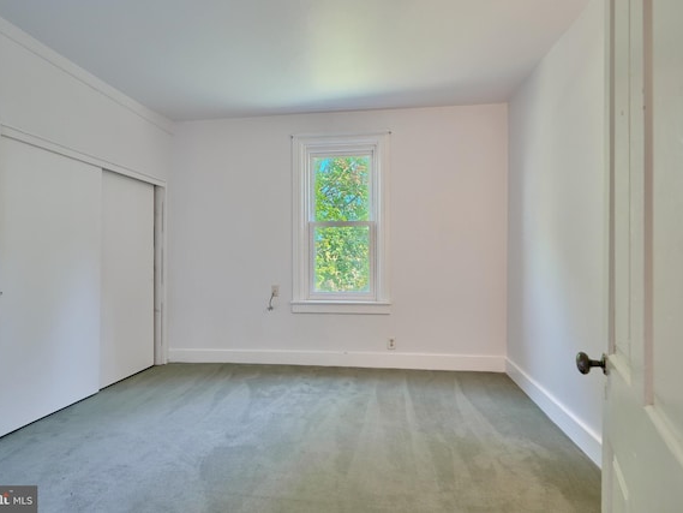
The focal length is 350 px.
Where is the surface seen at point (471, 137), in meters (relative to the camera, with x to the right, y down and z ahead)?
(1.26, -1.16, 3.45)

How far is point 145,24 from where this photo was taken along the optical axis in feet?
7.14

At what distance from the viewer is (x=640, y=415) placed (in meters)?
0.67

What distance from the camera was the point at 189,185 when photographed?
3796mm

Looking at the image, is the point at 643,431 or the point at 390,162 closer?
the point at 643,431

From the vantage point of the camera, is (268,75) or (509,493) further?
(268,75)

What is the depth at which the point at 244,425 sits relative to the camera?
2.36 meters

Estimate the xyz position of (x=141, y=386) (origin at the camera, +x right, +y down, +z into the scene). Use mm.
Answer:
(-1761, 1138, 3089)

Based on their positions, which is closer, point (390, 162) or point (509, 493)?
point (509, 493)

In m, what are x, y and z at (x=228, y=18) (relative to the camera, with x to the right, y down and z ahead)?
(-0.68, -1.43, 2.12)

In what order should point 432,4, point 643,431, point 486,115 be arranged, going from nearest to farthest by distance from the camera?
point 643,431 < point 432,4 < point 486,115

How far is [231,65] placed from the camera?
2662 mm

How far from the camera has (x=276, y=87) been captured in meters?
3.02

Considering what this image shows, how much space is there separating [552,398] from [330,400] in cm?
158

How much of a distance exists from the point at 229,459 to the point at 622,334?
196 cm

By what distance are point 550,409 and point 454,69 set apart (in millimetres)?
2599

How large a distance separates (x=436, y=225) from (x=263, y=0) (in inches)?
92.1

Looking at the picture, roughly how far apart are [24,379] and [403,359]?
2983mm

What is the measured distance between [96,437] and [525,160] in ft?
12.2

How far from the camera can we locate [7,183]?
2226mm

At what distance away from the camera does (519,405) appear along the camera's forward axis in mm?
2670

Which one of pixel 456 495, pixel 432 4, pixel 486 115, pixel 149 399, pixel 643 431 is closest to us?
pixel 643 431

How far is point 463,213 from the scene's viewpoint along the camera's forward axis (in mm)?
3469
